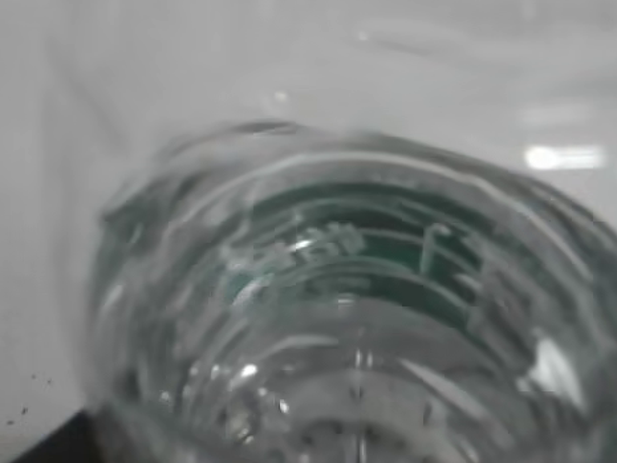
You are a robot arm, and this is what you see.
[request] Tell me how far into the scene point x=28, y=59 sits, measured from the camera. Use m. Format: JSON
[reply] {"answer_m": 0.288}
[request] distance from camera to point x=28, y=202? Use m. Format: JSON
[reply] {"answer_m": 0.222}
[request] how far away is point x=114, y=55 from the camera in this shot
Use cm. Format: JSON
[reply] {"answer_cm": 30.3}
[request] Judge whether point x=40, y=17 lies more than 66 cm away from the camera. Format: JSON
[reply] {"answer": false}
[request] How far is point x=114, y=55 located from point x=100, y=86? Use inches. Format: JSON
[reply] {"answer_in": 1.0}
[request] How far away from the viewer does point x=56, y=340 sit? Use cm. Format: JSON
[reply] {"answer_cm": 18.4}
